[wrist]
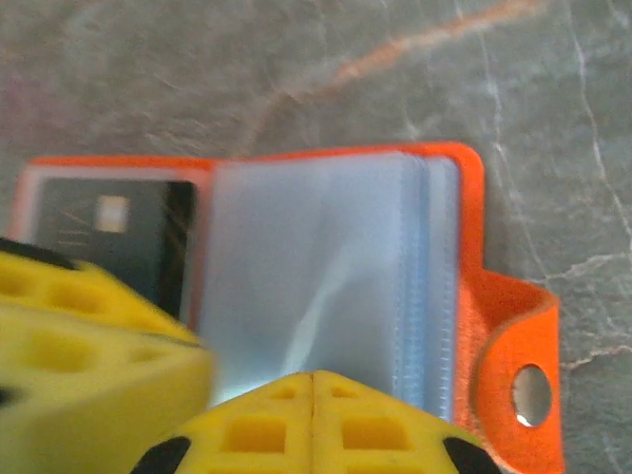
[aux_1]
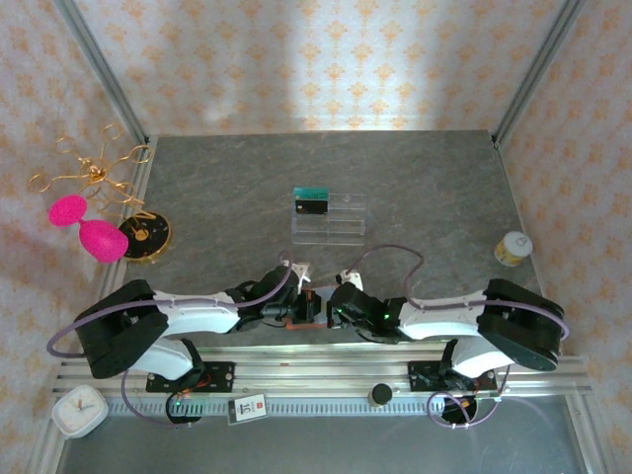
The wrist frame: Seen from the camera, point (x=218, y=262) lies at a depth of 11.1 cm.
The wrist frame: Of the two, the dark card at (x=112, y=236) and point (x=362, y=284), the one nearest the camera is point (x=362, y=284).
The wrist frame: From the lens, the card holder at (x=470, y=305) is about 9.2 cm away.
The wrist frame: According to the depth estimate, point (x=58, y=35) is 18.5 cm from the camera.
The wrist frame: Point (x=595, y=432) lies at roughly 8.3 cm from the camera.
